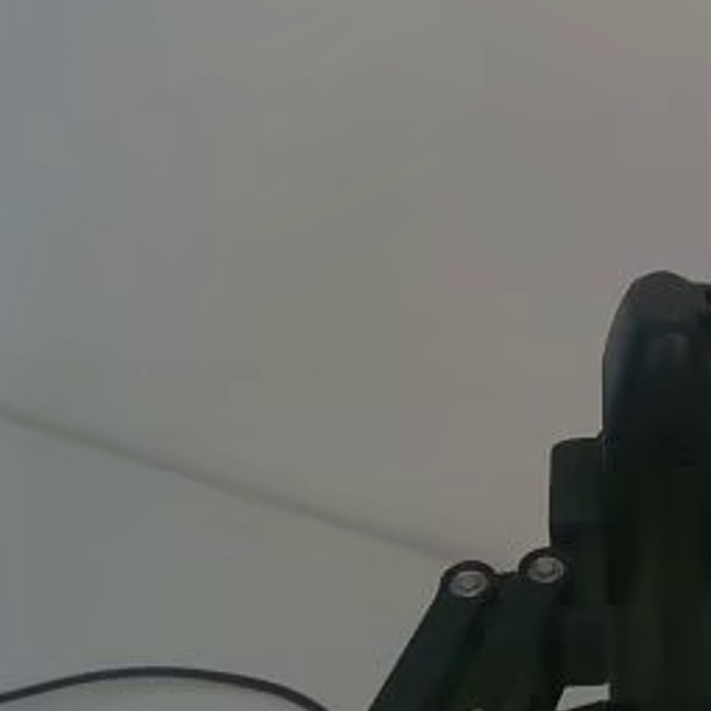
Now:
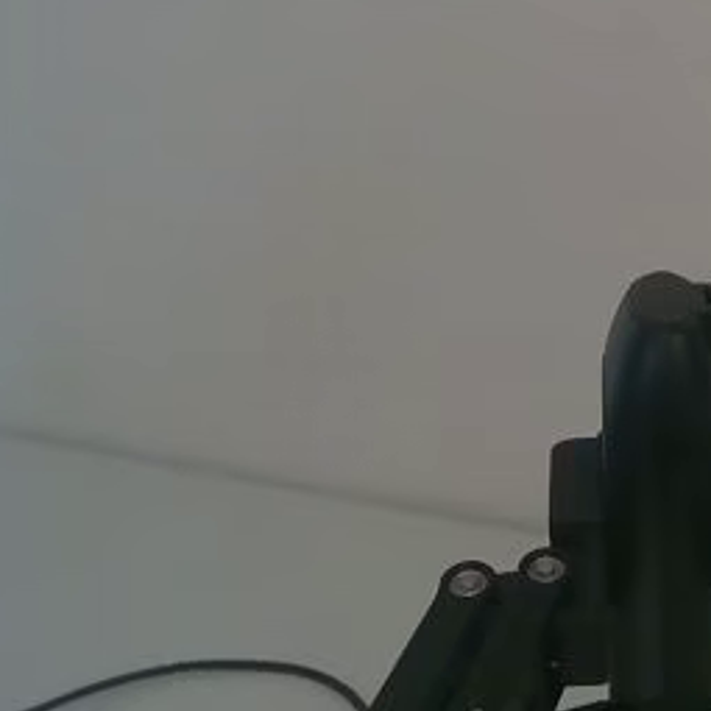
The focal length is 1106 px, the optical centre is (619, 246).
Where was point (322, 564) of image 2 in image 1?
[313, 585]
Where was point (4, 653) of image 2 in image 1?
out of view
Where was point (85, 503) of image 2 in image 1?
[71, 488]
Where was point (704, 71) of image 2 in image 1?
out of view
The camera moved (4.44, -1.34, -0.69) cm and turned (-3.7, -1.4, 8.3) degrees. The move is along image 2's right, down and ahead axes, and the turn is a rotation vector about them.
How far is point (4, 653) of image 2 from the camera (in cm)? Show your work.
Match in image 1: out of view, so can't triangulate
Estimated depth ≈ 58.8 cm
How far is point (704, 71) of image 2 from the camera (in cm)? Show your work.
Match in image 1: out of view, so can't triangulate
Estimated depth ≈ 57.3 cm
